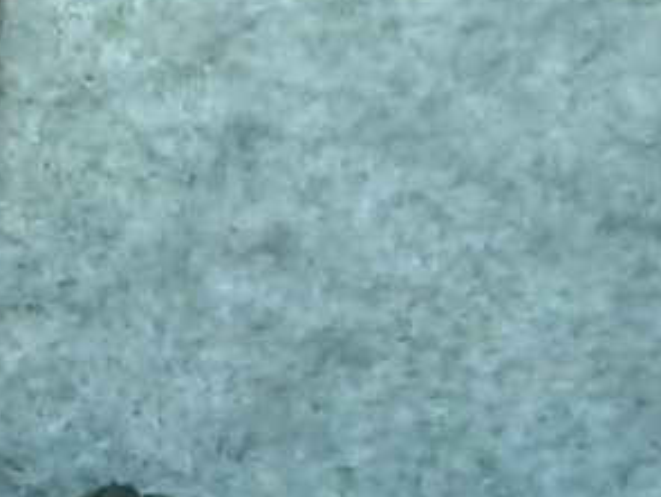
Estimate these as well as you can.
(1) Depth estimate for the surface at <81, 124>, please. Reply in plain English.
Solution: In this image, the depth of the surface at <81, 124> is roughly 0.179 meters.
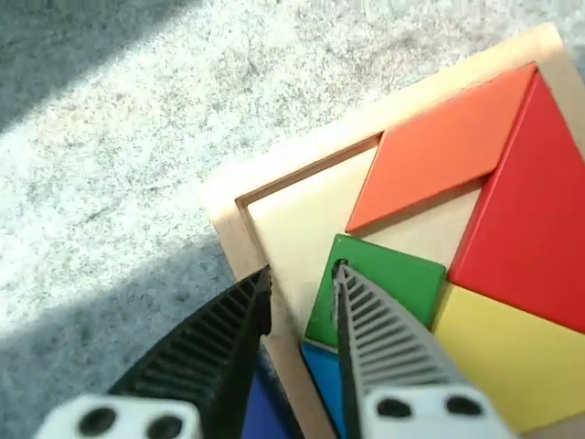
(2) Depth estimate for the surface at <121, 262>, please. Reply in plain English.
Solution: In this image, the depth of the surface at <121, 262> is roughly 0.153 meters.
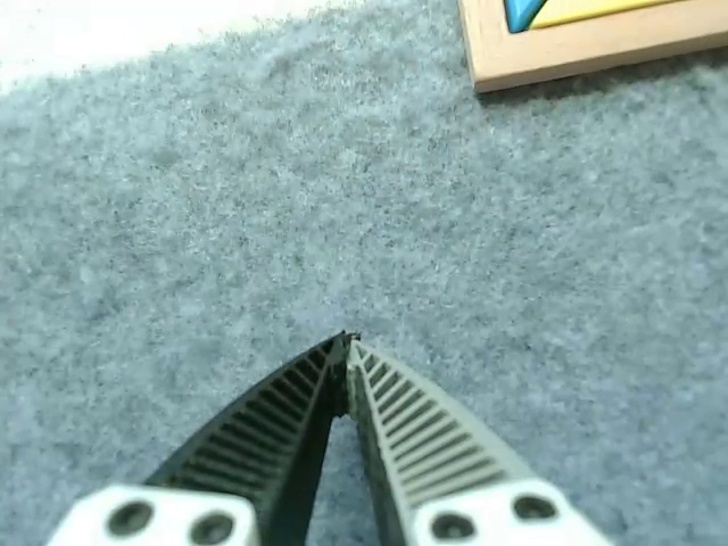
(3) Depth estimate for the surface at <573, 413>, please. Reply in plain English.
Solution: In this image, the depth of the surface at <573, 413> is roughly 0.125 meters.
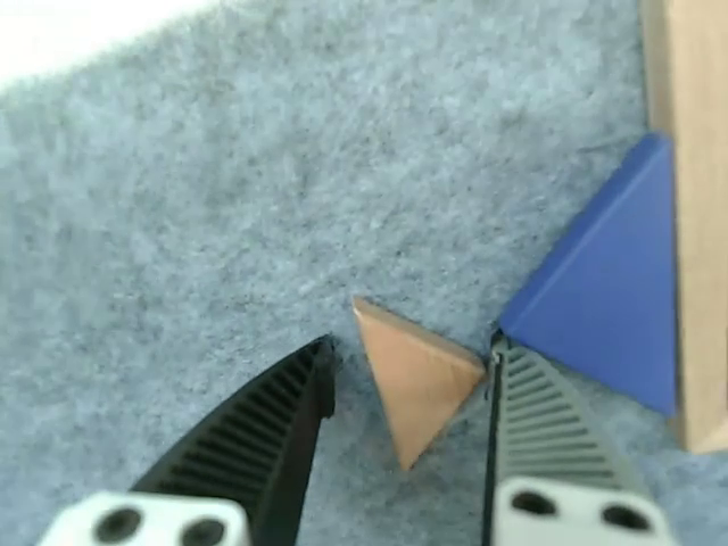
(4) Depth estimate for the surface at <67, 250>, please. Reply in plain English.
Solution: In this image, the depth of the surface at <67, 250> is roughly 0.108 meters.
